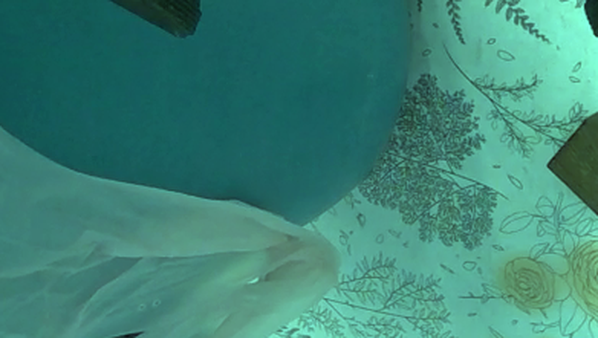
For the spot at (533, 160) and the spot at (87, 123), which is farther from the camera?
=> The spot at (533, 160).
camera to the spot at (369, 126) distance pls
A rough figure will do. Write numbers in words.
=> Twenty-seven centimetres.
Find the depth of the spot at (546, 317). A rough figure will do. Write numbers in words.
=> Thirty-one centimetres.
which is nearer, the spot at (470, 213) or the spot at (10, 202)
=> The spot at (10, 202).
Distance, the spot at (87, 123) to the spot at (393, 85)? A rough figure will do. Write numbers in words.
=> Fourteen centimetres.
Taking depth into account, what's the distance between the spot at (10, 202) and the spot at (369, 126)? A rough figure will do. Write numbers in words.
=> Fifteen centimetres.
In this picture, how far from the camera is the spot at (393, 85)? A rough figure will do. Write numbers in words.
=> Twenty-eight centimetres.
